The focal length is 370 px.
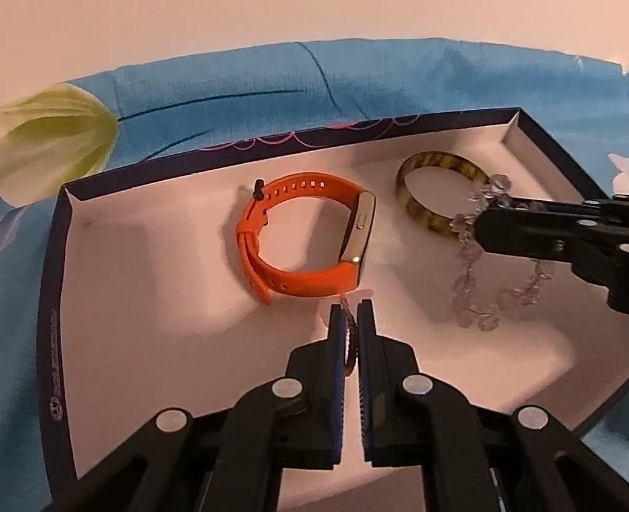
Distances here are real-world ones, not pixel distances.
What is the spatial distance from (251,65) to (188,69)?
0.143ft

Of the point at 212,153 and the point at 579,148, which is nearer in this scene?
the point at 212,153

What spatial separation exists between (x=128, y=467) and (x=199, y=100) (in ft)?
0.74

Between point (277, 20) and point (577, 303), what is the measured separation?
0.26 m

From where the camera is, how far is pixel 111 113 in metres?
0.21

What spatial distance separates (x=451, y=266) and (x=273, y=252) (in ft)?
0.29

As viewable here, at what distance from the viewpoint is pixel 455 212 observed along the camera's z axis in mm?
197

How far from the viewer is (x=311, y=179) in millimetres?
187

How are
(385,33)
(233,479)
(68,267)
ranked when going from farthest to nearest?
(385,33) → (68,267) → (233,479)

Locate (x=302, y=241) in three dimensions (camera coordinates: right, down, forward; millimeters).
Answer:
(-6, -7, 181)

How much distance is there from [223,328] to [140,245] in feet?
0.21

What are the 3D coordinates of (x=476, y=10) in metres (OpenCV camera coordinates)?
(0.136, -0.208, 0.245)

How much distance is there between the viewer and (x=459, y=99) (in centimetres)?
28.2

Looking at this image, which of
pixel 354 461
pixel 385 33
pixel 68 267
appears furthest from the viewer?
pixel 385 33

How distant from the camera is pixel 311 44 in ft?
0.77

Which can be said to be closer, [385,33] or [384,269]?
[384,269]

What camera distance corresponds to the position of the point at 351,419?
136mm

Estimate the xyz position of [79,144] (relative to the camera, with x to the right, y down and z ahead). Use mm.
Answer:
(-167, -72, 215)

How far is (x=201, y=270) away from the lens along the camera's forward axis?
16.8 centimetres

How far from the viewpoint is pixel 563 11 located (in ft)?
0.84

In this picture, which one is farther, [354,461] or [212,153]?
[212,153]

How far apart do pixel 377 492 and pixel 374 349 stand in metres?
0.07

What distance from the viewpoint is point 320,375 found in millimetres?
88
